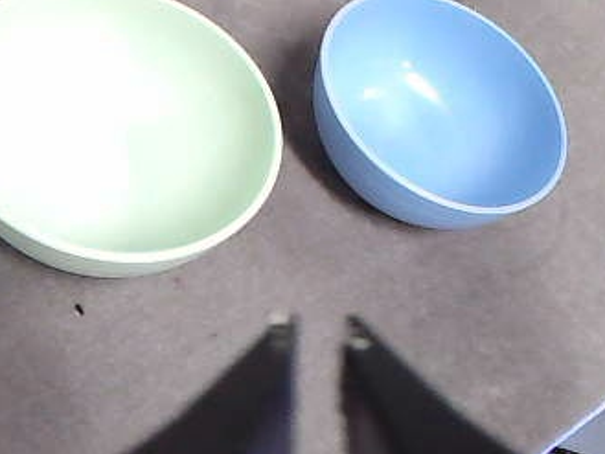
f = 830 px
### Answer this for the image: point (87, 272) closer to the camera than point (381, 197)?
Options: Yes | No
Yes

### how far point (309, 214) from point (56, 370)
Options: 67 cm | 31 cm | 14 cm | 144 cm
14 cm

### Estimate the distance from the camera to point (309, 214).
Options: 41 cm | 19 cm
41 cm

### Report the depth value at point (526, 342).
Options: 81 cm | 42 cm | 155 cm
42 cm

### Is point (56, 370) more than 17 cm from where the picture was taken?
Options: Yes | No
Yes

### Find the depth of point (526, 344).
Options: 42 cm | 73 cm
42 cm

